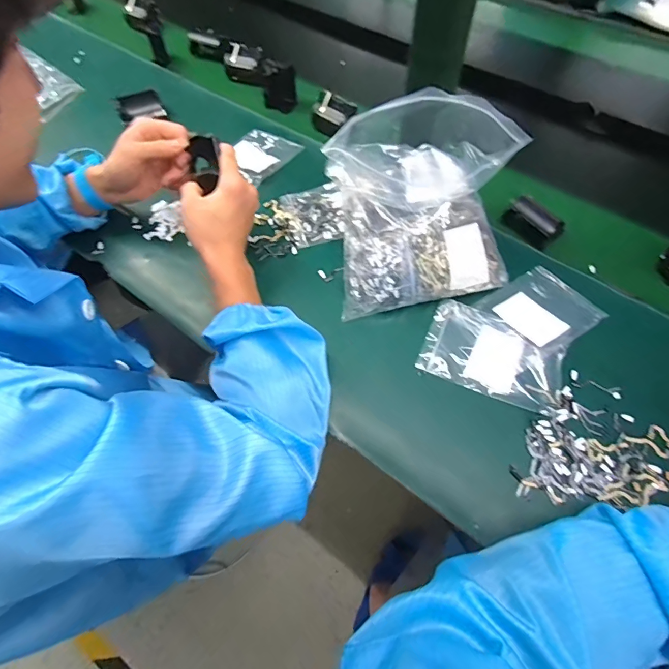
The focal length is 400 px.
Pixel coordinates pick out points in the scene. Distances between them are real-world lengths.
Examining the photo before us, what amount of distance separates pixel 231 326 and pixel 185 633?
92.8 centimetres

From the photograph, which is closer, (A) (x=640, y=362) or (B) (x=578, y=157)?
(A) (x=640, y=362)

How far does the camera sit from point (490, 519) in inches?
15.00

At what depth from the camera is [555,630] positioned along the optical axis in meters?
0.277

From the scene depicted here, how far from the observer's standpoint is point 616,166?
636 millimetres

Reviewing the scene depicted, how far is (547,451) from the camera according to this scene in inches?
15.81

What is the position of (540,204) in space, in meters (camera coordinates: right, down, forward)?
(0.277, -0.176, 0.545)

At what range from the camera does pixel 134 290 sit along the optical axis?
1.680ft

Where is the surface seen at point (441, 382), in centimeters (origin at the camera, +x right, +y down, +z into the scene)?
(11.8, 5.2, 44.5)

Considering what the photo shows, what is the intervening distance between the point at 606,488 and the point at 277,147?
0.612 m

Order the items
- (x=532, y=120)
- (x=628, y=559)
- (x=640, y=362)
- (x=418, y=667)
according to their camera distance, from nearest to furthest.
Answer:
(x=418, y=667) → (x=628, y=559) → (x=640, y=362) → (x=532, y=120)

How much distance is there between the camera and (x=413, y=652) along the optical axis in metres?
0.247

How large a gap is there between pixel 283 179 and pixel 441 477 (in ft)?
1.585

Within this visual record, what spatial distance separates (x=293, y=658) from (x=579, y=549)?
2.953 ft

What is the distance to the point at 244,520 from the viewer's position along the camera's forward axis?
314 millimetres

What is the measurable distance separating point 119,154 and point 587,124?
2.301 feet

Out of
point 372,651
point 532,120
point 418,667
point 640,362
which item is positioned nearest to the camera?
point 418,667

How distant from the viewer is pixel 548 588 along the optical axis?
288 mm

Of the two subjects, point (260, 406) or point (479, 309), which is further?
point (479, 309)

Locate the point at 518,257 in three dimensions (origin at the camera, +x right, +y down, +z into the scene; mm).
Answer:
(231, -96, 508)

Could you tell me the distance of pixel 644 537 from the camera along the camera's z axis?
0.305 meters

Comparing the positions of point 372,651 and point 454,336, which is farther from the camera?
point 454,336

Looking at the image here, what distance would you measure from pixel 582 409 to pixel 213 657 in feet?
3.276
